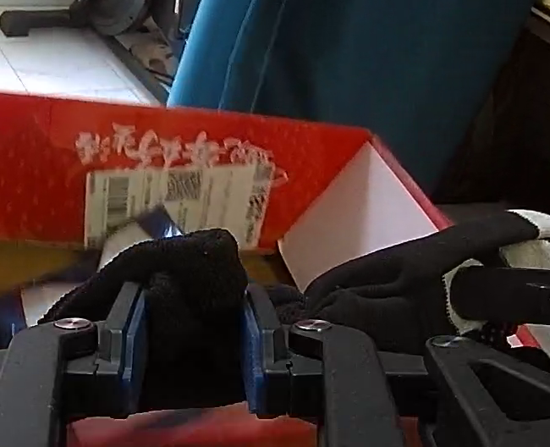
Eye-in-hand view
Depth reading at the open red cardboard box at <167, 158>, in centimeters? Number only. 39.9
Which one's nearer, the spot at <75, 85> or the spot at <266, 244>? spot at <266, 244>
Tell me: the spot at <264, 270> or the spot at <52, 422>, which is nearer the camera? spot at <52, 422>
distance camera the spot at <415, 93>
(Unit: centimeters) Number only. 58.3
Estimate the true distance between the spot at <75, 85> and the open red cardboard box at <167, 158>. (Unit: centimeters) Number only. 132.3
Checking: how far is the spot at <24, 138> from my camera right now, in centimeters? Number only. 35.1
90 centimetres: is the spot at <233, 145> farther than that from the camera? No
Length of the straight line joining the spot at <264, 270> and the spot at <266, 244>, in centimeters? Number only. 2.1
